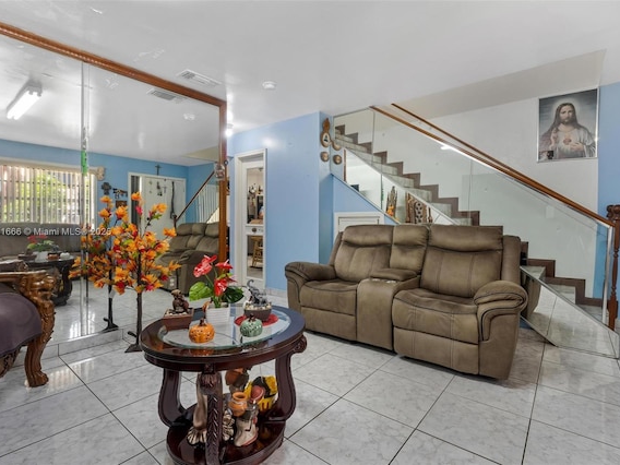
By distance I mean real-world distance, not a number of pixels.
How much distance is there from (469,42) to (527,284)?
216 cm

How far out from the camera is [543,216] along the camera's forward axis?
2.92 meters

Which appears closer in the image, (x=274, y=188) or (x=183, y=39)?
(x=183, y=39)

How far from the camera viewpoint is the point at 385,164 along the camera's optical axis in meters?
4.10

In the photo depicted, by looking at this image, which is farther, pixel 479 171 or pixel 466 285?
pixel 479 171

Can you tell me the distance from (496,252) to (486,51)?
174 cm

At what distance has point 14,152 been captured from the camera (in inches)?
103

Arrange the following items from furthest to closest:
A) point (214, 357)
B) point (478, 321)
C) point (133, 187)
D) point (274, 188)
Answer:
point (274, 188)
point (133, 187)
point (478, 321)
point (214, 357)

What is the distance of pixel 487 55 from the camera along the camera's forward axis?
2.75 meters

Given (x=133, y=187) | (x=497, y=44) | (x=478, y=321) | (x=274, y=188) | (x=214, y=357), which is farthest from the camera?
(x=274, y=188)

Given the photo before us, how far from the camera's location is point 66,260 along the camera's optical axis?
9.00 ft

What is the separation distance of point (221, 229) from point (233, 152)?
6.04 feet

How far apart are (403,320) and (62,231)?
2.92 meters

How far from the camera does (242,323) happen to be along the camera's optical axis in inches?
57.9

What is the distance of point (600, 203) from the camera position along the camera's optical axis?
3.23 metres

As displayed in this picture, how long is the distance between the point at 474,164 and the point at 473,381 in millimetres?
2199

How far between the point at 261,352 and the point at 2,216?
251 centimetres

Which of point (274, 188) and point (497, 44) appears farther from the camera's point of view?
point (274, 188)

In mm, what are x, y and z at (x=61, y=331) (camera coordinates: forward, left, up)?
(2691, 2050, -818)

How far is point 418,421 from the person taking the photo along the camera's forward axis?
1.67m

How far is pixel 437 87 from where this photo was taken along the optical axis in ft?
11.3

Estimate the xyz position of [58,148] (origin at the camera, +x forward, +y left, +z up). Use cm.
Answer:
(281, 216, 72)

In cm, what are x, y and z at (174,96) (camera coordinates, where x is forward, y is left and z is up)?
(350, 148, 148)
